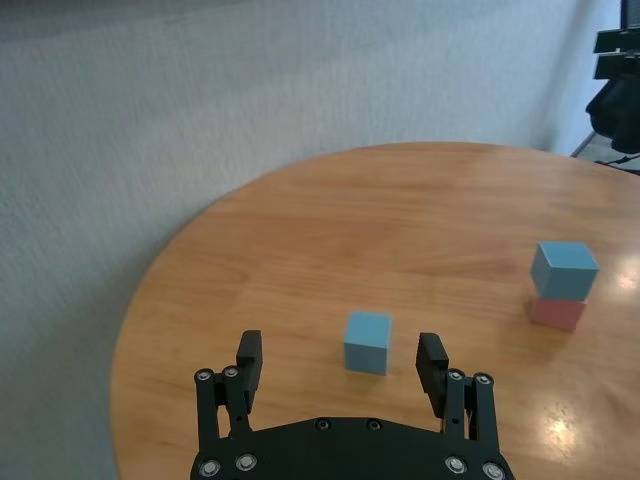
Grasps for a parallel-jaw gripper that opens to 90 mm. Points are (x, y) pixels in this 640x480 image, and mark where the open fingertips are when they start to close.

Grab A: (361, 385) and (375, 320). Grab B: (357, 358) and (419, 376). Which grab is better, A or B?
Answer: A

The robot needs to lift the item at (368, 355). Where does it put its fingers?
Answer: [[333, 345], [405, 354]]

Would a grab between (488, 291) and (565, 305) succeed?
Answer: No

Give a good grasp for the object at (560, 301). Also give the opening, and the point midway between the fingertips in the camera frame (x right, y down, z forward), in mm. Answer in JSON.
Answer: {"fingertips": [[518, 285], [596, 289]], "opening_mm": 53, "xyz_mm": [178, 32, 288]}

